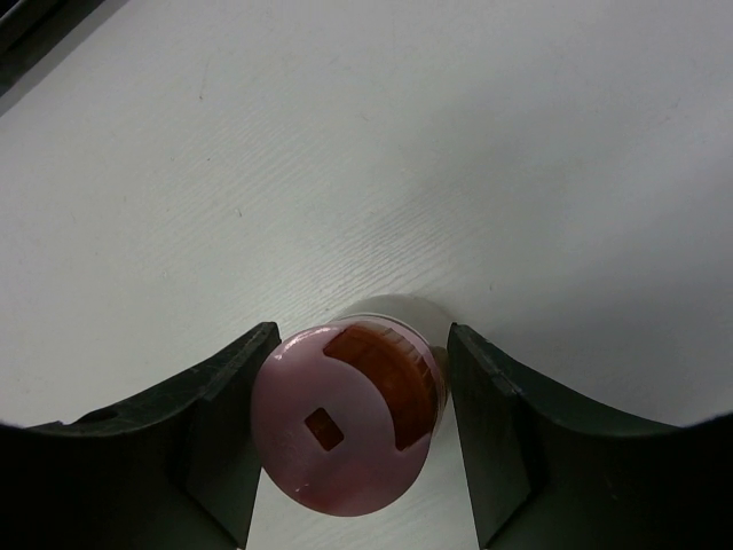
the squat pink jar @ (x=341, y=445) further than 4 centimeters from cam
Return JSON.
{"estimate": true}
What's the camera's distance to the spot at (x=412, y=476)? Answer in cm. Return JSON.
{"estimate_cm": 11.2}
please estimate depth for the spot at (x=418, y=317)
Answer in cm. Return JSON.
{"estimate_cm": 20.7}
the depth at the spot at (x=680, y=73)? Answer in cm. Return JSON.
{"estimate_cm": 18.9}
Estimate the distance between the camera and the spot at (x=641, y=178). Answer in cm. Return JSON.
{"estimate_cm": 19.0}
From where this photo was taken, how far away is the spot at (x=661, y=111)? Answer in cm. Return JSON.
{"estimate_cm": 19.0}
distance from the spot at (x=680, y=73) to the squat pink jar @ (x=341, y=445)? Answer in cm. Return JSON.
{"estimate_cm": 20.5}
